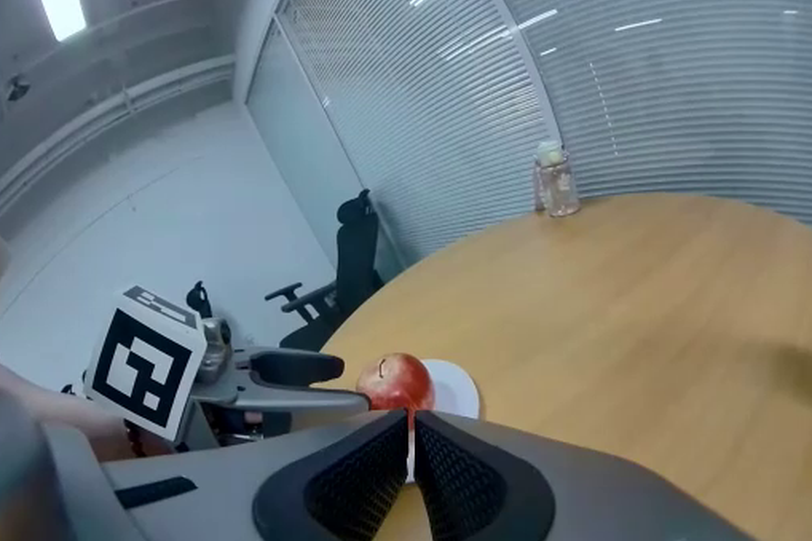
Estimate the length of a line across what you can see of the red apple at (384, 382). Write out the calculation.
Physical span ≈ 6.9 cm
Opposite edges: (358, 382), (431, 382)
Span in the image = 431 - 358 = 73 px
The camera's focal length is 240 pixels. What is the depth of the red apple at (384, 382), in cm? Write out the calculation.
Depth = focal length * physical span / span in the image = 240 * 6.9 / 73 = 22.7 cm
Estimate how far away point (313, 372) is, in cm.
22.6
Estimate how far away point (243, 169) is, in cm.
182.9
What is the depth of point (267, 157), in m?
1.92
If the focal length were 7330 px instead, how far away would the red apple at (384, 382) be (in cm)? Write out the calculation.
Depth = focal length * physical span / span in the image = 7330 * 6.9 / 73 = 692.8 cm
